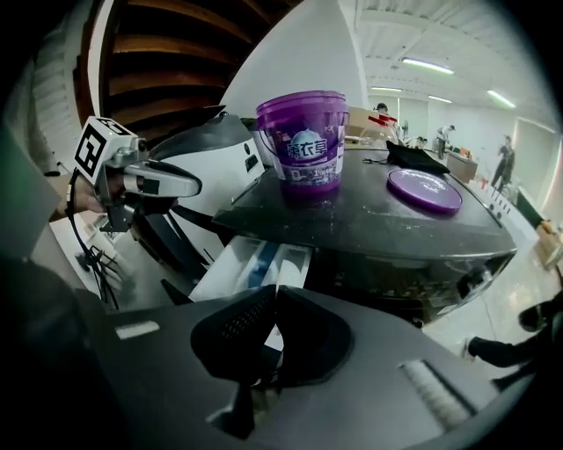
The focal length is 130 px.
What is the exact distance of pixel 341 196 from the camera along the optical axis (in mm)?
220

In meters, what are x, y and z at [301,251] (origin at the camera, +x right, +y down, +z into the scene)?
(0.035, 0.051, 0.208)

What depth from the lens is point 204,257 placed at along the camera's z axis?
0.60 meters

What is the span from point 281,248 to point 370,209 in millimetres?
155

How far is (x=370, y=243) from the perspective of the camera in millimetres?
133

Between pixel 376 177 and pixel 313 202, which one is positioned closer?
pixel 313 202

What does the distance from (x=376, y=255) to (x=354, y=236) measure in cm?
3.4

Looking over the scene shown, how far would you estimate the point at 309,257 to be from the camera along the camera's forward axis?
19.0cm

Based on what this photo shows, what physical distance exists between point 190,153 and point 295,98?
14.62 inches

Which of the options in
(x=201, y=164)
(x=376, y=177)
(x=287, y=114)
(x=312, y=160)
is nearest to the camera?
(x=287, y=114)

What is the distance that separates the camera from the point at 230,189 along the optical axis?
475mm

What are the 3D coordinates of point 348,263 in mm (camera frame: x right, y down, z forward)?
(83, 52, 144)

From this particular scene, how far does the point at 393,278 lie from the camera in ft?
0.42

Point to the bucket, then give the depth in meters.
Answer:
(303, 141), 0.183 meters

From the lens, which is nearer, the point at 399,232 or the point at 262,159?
the point at 399,232

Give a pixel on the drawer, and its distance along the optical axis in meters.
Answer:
(259, 263), 0.219 meters

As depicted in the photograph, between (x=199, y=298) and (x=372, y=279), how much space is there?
0.815 feet

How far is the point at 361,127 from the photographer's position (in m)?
0.93

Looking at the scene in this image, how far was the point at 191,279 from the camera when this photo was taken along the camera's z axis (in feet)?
3.34
